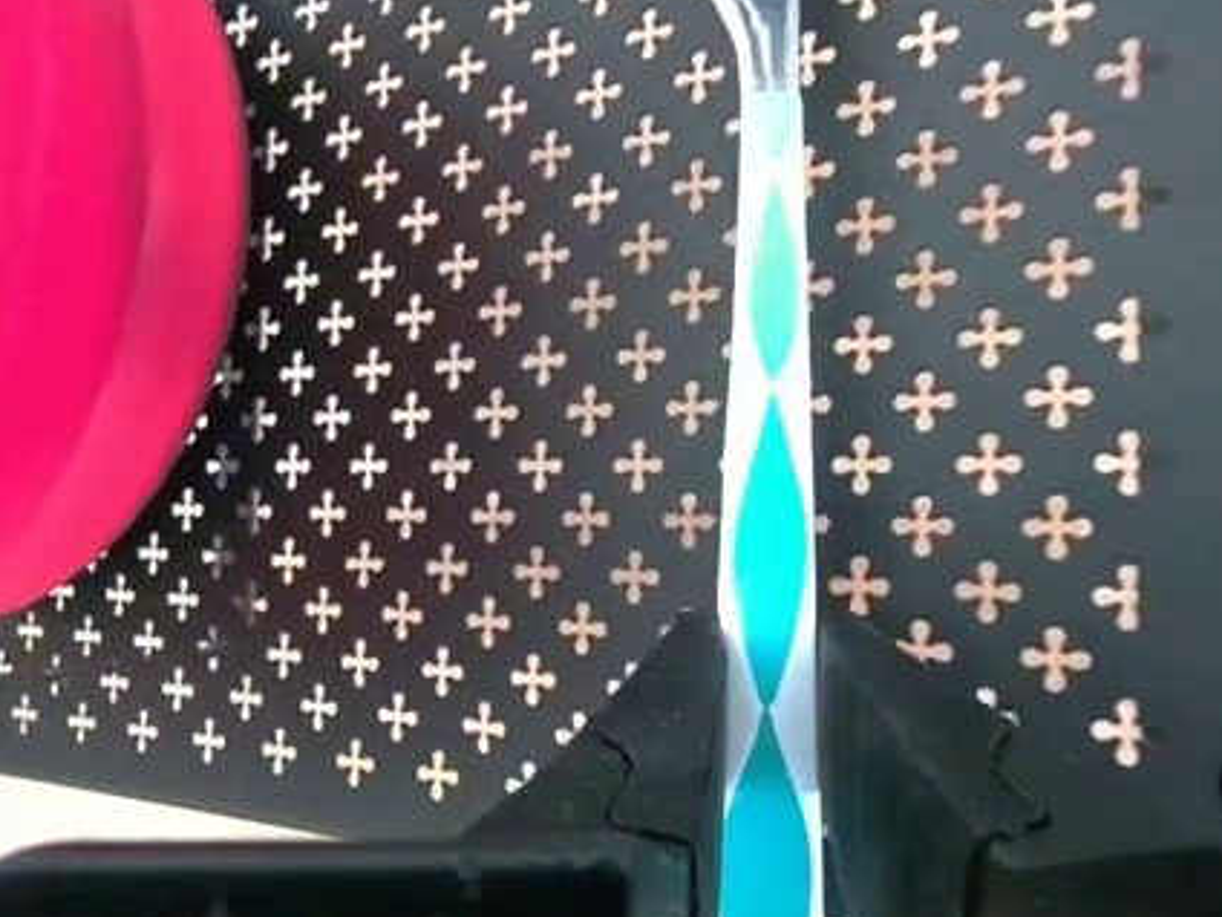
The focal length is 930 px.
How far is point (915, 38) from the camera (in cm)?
12.4
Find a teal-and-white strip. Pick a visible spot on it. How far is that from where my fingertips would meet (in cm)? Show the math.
Where the fingertips would meet: at (759, 647), depth ≈ 10.9 cm
Teal-and-white strip: at (765, 566), depth ≈ 10.8 cm
Forward = object depth − fingertip depth = 10.8 − 10.9 = -0.1 cm
Right of the fingertips ≈ 0.1 cm
Down from the fingertips ≈ -1.0 cm
Total distance = √(forward² + right² + down²) = √((-0.1)² + 0.1² + (-1.0)²) = 1.0 cm
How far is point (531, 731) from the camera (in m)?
0.142
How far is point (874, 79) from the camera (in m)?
0.126
